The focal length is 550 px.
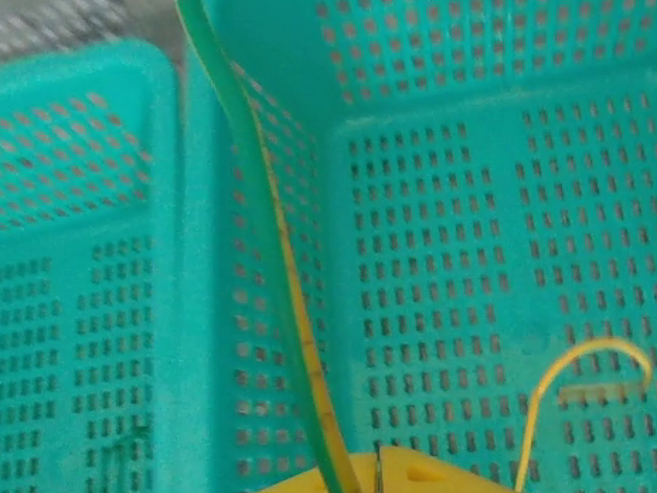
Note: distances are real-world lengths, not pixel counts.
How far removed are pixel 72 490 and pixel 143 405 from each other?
59 mm

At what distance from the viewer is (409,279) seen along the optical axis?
290mm

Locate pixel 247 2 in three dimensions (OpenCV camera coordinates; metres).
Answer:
(-0.036, -0.109, 0.255)

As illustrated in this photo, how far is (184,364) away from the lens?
194mm

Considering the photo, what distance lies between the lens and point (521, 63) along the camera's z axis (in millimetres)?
296

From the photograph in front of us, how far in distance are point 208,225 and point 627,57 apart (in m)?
0.24

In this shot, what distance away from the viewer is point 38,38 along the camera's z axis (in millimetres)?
361

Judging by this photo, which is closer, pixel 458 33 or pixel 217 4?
pixel 217 4

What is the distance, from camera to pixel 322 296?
0.927 feet

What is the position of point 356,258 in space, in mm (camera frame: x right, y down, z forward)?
(15, 7, 301)

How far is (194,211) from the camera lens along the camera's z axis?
21.3 cm

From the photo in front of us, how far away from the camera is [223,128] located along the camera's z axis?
0.757 ft

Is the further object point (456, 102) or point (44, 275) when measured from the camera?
point (44, 275)

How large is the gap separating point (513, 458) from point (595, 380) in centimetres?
5.4

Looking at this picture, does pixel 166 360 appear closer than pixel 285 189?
Yes

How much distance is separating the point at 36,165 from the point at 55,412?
14.0cm

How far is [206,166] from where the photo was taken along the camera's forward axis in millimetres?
218
